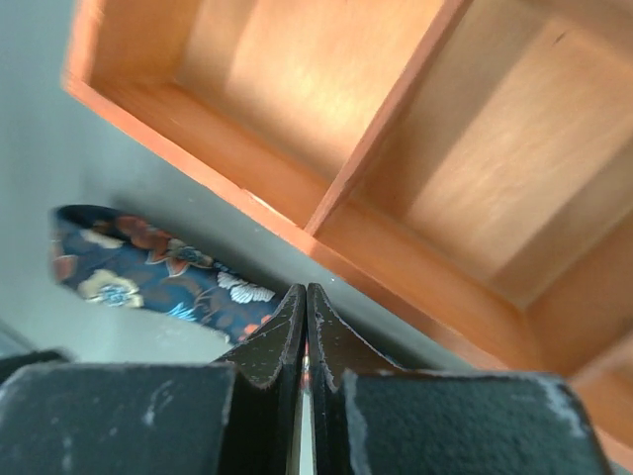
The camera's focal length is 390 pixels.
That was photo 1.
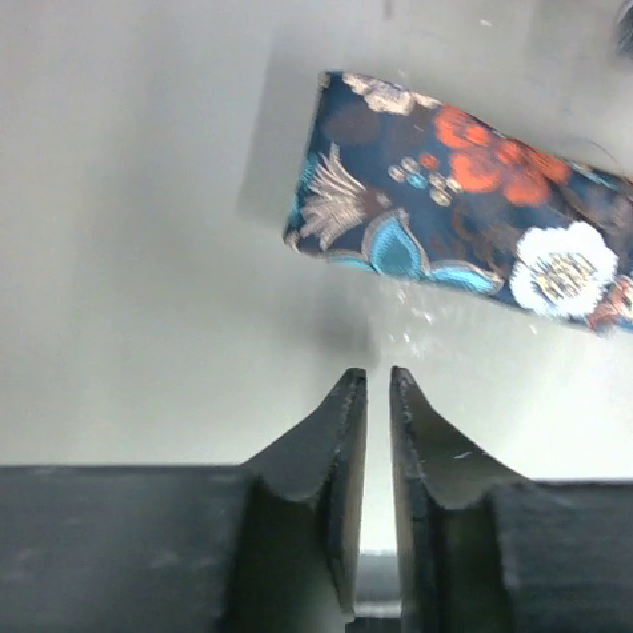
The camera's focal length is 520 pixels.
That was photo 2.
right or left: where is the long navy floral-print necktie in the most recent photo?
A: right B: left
A
